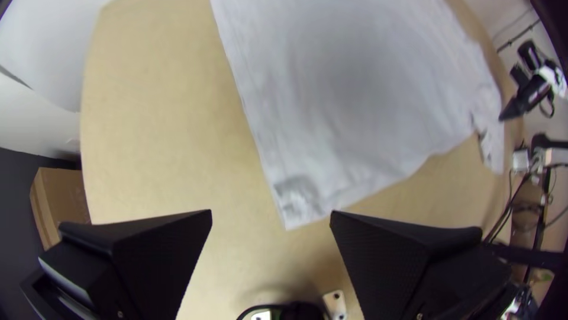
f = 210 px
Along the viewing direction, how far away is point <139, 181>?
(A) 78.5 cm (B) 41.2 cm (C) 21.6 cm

(C) 21.6 cm

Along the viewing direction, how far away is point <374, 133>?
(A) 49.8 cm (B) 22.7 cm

(B) 22.7 cm

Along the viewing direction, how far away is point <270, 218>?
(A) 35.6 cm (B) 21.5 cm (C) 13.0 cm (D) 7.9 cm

(B) 21.5 cm

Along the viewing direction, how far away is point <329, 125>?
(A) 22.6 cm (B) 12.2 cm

(A) 22.6 cm

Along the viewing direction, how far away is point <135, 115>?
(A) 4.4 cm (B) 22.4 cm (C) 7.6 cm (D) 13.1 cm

(B) 22.4 cm

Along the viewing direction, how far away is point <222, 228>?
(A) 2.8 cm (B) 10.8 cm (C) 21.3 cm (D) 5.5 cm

(C) 21.3 cm

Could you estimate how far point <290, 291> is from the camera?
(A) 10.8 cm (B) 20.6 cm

(B) 20.6 cm

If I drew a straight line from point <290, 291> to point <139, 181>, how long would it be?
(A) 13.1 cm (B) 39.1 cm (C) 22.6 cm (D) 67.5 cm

(C) 22.6 cm

